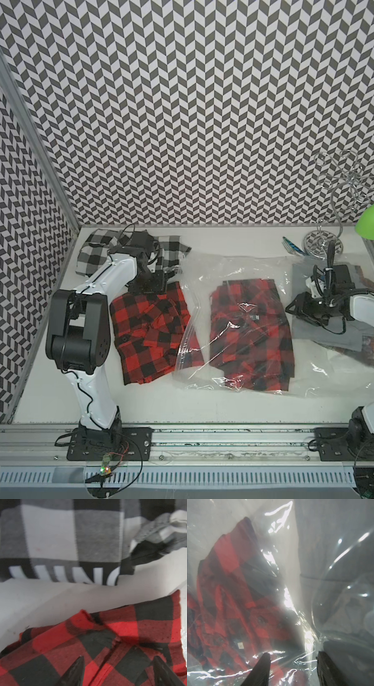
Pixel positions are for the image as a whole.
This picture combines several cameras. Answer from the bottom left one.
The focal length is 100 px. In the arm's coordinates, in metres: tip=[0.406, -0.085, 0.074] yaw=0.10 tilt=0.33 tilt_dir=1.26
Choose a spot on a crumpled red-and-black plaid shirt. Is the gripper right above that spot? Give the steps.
Crumpled red-and-black plaid shirt: at (52, 653)
Going straight down, the gripper lands at: (102, 624)
Offset right in the picture ≈ -0.055 m
Offset up in the picture ≈ -0.007 m
Picture right, in the arm's axes = (cos(yaw), sin(yaw)) = (cos(0.10), sin(0.10)) = (0.995, 0.100)
Picture up, in the arm's axes = (-sin(yaw), cos(yaw)) = (-0.100, 0.995)
Move = offset right × picture right + offset up × picture up = -0.055 × (0.995, 0.100) + (-0.007) × (-0.100, 0.995) = (-0.054, -0.012) m
Goal = tip + move = (0.406, -0.085) + (-0.054, -0.012) = (0.352, -0.097) m
Length of the move = √((-0.054)² + (-0.012)²) = 0.055 m
Lined up (within 0.02 m)? 0.055 ≥ 0.02, so no
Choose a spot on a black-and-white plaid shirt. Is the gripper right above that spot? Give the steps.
Black-and-white plaid shirt: at (58, 531)
Going straight down, the gripper lands at: (102, 624)
Offset right in the picture ≈ -0.041 m
Offset up in the picture ≈ 0.102 m
Picture right, in the arm's axes = (cos(yaw), sin(yaw)) = (cos(0.10), sin(0.10)) = (0.995, 0.100)
Picture up, in the arm's axes = (-sin(yaw), cos(yaw)) = (-0.100, 0.995)
Move = offset right × picture right + offset up × picture up = -0.041 × (0.995, 0.100) + 0.102 × (-0.100, 0.995) = (-0.051, 0.097) m
Goal = tip + move = (0.406, -0.085) + (-0.051, 0.097) = (0.355, 0.012) m
Length of the move = √((-0.051)² + 0.097²) = 0.110 m
Lined up (within 0.02 m)? 0.110 ≥ 0.02, so no
